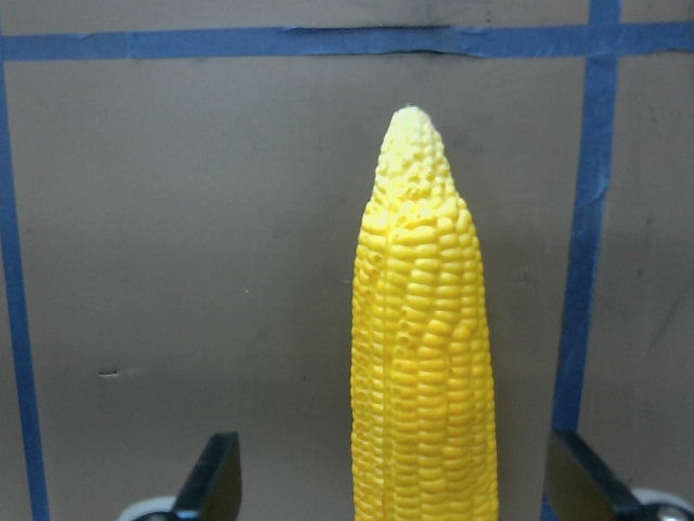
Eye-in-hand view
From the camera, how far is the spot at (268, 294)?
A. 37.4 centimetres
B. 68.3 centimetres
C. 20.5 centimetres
C.
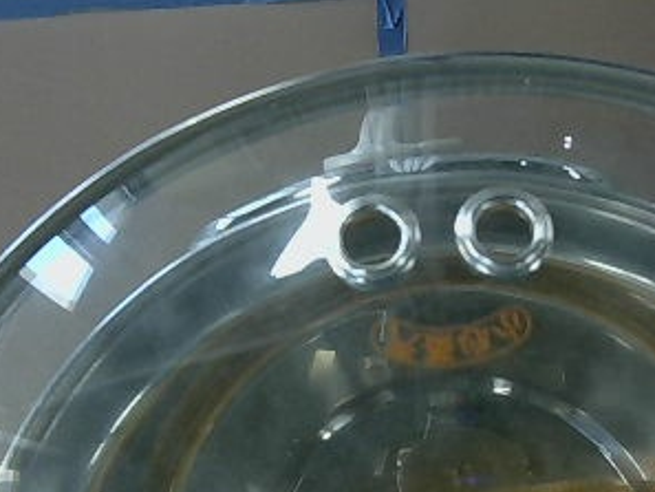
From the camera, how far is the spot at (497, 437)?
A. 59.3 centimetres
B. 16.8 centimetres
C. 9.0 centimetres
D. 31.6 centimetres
D.
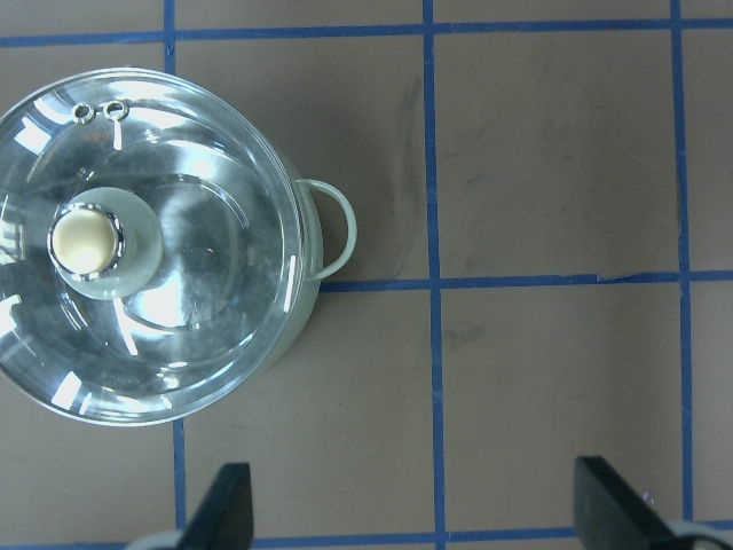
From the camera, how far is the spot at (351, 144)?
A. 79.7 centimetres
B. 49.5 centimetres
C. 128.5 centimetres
B.
